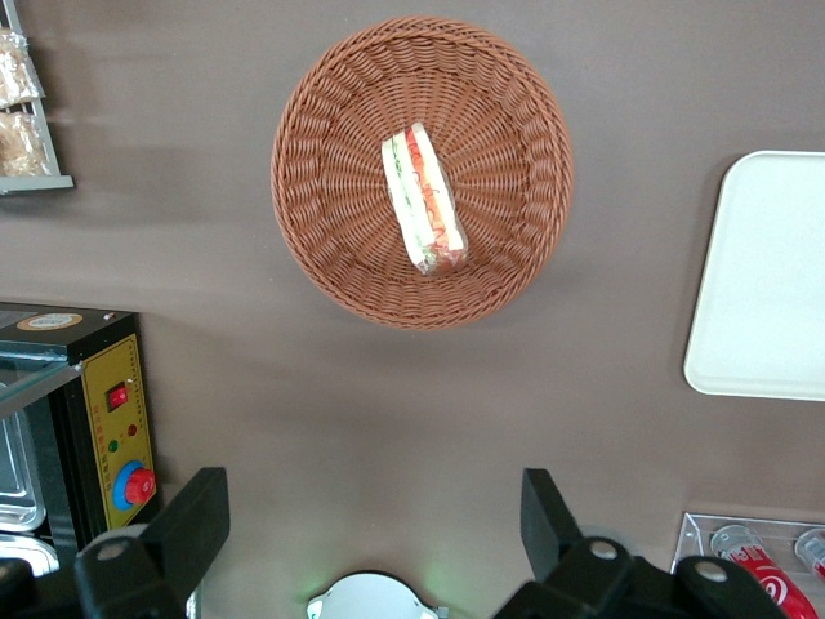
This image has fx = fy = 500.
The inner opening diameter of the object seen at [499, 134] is 27.2 centimeters.
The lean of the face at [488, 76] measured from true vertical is 30°.
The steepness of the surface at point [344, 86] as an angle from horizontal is 58°.
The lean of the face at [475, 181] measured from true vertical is 88°.
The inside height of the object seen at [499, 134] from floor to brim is 4.3 centimeters.
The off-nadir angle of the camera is 18°.
